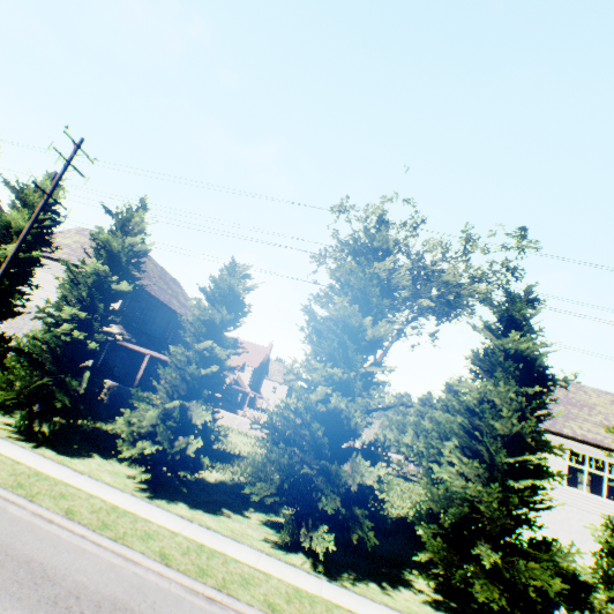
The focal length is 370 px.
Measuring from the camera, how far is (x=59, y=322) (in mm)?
14336

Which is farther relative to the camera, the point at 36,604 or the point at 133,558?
the point at 133,558

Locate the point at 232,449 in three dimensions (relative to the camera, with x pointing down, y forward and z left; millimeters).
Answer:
(8089, 21313, 4297)

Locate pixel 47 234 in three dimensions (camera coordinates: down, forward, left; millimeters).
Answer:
(-3623, 17682, 13062)

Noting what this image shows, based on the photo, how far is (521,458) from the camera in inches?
452

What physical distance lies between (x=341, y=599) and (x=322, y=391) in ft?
17.3

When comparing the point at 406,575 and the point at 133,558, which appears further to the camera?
the point at 406,575

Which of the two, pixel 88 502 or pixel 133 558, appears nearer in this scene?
pixel 133 558

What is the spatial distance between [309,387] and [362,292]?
3.96 meters

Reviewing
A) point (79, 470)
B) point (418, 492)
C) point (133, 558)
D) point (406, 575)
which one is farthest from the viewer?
point (418, 492)

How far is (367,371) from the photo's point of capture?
46.3 ft

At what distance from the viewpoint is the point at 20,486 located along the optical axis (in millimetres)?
9462

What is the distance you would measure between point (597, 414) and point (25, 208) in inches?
1335

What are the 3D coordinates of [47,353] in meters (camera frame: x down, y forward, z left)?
(1.89, 14.48, 10.50)

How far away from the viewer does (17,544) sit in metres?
7.28

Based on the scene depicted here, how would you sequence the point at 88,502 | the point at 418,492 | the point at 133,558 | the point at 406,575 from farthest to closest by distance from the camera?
1. the point at 418,492
2. the point at 406,575
3. the point at 88,502
4. the point at 133,558

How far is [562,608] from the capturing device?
11.3 meters

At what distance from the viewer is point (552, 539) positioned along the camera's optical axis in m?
11.6

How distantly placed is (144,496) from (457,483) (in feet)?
33.4

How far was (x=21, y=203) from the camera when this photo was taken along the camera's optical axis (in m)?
16.7

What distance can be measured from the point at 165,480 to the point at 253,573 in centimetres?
663

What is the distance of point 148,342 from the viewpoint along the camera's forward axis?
25.6m

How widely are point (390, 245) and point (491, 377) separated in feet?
19.6
